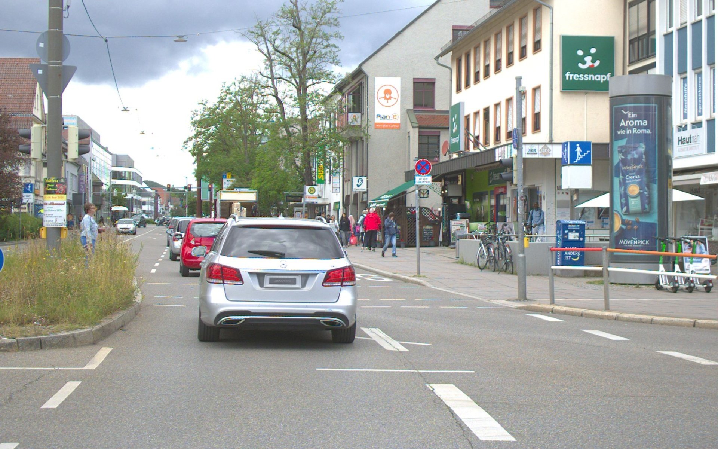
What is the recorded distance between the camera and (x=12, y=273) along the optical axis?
16626 mm

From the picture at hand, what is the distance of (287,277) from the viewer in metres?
13.7

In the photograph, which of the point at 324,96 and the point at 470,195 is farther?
the point at 324,96

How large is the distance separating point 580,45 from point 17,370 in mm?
36912

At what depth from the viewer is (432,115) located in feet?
245

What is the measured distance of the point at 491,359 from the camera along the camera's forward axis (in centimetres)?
1318

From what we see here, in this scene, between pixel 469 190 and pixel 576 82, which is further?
pixel 469 190

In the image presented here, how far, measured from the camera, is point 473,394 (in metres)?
10.7

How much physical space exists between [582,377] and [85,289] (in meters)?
6.62

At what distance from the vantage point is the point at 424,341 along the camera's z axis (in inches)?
596

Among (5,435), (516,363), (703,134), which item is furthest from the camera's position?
(703,134)

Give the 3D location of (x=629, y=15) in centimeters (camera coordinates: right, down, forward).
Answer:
(989, -734, 4639)

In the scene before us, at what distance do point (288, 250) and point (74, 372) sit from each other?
3093 mm

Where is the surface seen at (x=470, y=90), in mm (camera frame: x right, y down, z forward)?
(5575, -6325, 62959)

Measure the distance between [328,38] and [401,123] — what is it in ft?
21.4

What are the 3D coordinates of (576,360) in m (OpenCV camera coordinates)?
(2.29, 1.45, 13.34)

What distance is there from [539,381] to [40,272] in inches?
316

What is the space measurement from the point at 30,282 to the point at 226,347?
4050 mm

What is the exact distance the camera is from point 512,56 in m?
53.9

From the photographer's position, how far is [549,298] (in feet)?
79.2

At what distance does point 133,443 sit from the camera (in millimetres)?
8092

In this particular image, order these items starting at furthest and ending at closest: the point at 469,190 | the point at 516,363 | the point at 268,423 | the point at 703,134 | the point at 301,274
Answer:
the point at 469,190
the point at 703,134
the point at 301,274
the point at 516,363
the point at 268,423

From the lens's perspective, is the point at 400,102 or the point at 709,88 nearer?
the point at 709,88
